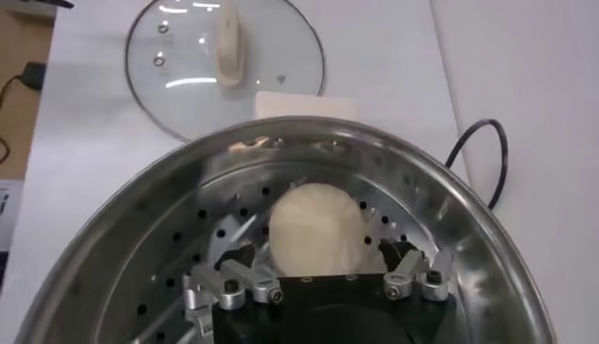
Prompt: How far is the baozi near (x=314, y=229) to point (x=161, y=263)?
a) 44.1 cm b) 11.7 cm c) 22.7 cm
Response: b

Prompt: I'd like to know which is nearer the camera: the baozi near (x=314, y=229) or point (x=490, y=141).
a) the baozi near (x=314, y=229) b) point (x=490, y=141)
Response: a

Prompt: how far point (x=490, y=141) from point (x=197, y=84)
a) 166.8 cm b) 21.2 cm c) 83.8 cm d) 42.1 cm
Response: d

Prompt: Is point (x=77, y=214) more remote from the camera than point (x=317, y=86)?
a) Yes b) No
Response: b

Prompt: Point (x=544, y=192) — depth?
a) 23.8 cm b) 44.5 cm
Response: b

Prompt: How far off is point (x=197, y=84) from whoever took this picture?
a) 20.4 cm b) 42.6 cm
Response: b

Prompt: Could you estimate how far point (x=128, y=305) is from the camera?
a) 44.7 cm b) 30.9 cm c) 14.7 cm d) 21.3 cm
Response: d

